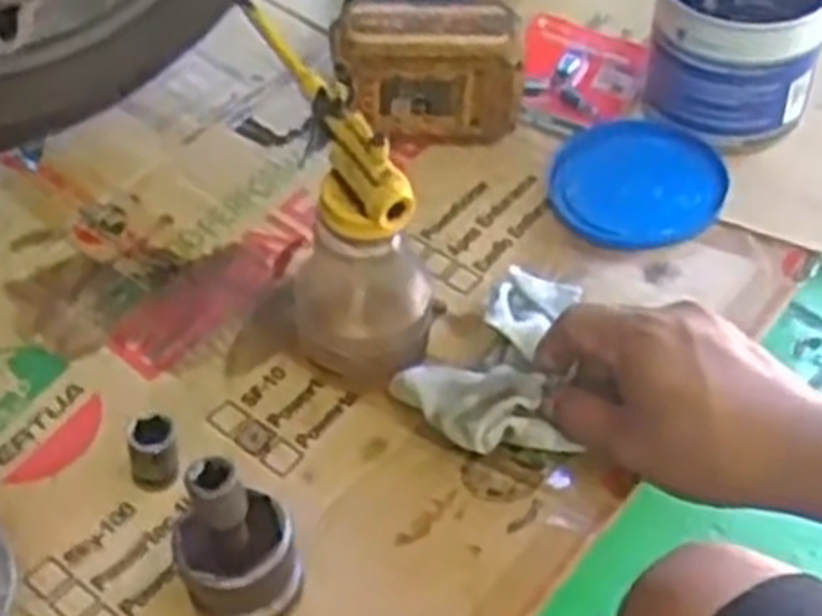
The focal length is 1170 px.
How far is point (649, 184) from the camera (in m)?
0.679
